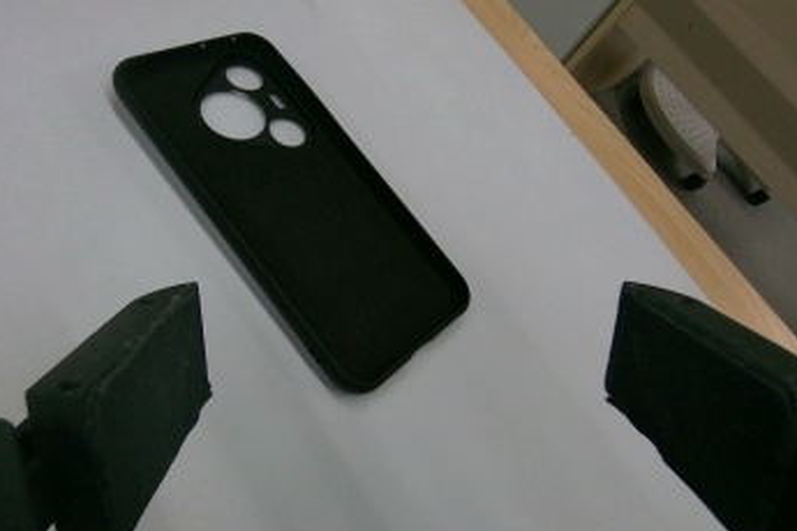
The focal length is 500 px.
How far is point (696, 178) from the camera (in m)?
1.640
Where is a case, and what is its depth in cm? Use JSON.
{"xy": [303, 197], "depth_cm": 21.8}
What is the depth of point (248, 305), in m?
0.189
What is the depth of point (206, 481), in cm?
15.7
